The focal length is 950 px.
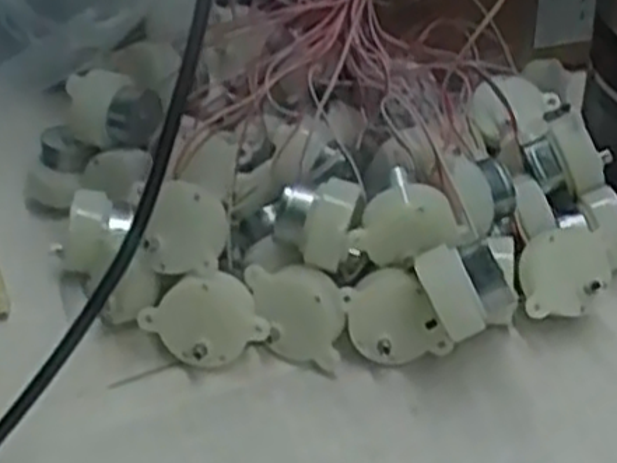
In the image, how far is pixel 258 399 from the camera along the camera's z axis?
0.332 metres

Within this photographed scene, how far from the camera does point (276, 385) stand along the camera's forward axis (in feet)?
1.098

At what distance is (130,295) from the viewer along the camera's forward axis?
1.126ft

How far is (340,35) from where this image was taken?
388 mm

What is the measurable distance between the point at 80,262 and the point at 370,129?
0.119m

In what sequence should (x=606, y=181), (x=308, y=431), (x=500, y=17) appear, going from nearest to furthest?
1. (x=308, y=431)
2. (x=606, y=181)
3. (x=500, y=17)

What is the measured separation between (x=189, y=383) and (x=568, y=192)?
161 mm

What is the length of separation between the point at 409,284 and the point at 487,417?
0.172 feet

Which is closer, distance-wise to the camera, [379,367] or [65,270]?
[379,367]

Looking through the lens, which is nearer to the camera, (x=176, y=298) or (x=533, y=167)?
(x=176, y=298)

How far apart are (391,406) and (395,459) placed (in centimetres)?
2.2

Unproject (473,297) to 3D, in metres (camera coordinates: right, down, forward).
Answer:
(0.055, 0.022, 0.314)

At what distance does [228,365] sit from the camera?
33.8 centimetres

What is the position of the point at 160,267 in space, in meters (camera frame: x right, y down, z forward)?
(-0.050, 0.012, 0.337)

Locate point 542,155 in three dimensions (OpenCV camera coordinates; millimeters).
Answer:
(92, -30, 368)

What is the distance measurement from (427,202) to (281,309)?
0.208ft

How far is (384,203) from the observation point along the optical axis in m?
0.323

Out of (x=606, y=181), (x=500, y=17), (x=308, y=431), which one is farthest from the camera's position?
(x=500, y=17)

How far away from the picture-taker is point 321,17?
39.1 cm

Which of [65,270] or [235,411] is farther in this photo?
[65,270]

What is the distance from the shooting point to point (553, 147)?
36.9cm

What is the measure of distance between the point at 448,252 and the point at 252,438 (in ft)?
0.292

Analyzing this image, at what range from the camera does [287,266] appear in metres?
0.336
